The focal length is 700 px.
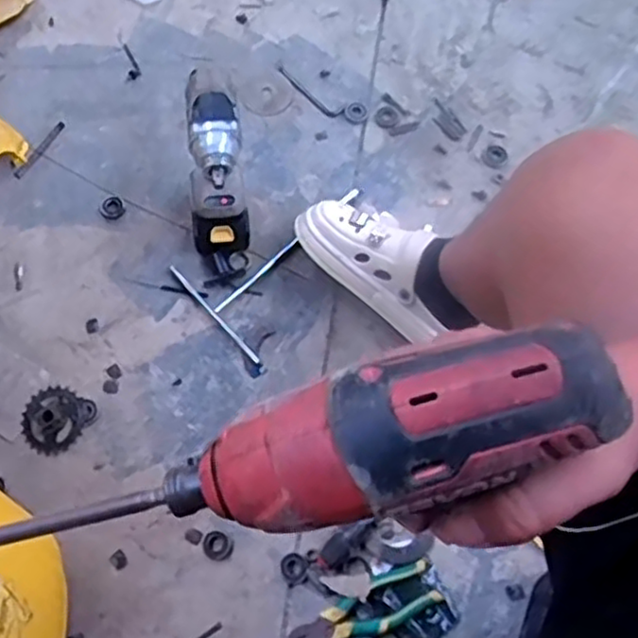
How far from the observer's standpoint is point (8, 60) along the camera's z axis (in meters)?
1.133

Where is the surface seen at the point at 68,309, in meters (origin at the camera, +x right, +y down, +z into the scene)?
(-0.361, -0.014, 0.982)

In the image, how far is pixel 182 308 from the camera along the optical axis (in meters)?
1.002

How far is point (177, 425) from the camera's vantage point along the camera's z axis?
3.116 ft

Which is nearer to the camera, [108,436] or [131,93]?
[108,436]

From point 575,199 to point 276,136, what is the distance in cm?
76.4

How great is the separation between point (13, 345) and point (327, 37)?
2.467 ft

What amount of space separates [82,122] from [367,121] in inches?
18.68

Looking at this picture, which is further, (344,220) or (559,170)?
(344,220)

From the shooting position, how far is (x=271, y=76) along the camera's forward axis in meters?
1.178

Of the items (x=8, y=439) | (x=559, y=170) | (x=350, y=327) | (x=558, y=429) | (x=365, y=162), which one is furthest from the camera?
(x=365, y=162)

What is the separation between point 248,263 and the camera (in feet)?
3.404

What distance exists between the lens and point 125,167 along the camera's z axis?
1.072 metres

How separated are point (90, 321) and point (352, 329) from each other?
0.380 metres

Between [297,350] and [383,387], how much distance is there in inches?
30.67

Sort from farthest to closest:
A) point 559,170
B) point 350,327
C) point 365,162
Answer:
point 365,162 → point 350,327 → point 559,170

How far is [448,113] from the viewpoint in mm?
1208

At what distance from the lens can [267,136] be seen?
1.136 metres

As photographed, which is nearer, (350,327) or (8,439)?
(8,439)

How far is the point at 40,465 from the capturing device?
0.907 metres

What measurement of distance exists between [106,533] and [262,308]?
0.369 m

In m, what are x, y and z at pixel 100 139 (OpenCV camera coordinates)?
(-0.350, -0.288, 1.084)

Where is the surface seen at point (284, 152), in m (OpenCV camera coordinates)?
(-0.056, -0.270, 1.125)
